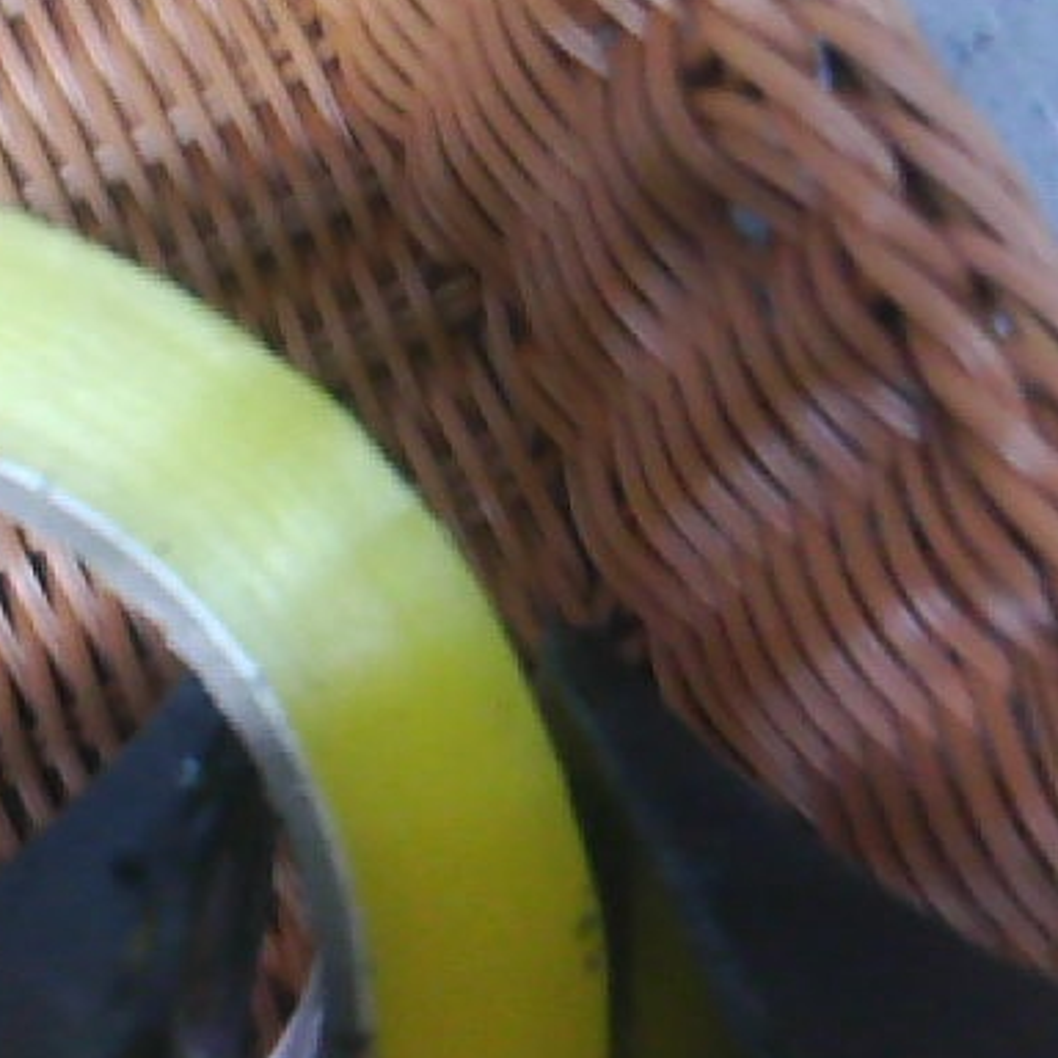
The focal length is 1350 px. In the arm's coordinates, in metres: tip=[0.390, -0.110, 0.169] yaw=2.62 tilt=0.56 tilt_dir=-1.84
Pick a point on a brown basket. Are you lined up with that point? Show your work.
Brown basket: at (544, 114)
Where the gripper would land: (396, 797)
Error right in the picture ≈ 0.011 m
Error up in the picture ≈ 0.070 m
Picture right, in the arm's axes = (cos(yaw), sin(yaw)) = (cos(2.62), sin(2.62)) = (-0.867, 0.498)
Picture up, in the arm's axes = (-sin(yaw), cos(yaw)) = (-0.498, -0.867)
Move = error right × picture right + error up × picture up = 0.011 × (-0.867, 0.498) + 0.070 × (-0.498, -0.867) = (-0.044, -0.055) m
Goal = tip + move = (0.390, -0.110) + (-0.044, -0.055) = (0.346, -0.165) m
Length of the move = √((-0.044)² + (-0.055)²) = 0.070 m
Lined up (within 0.02 m)? 0.070 ≥ 0.02, so no
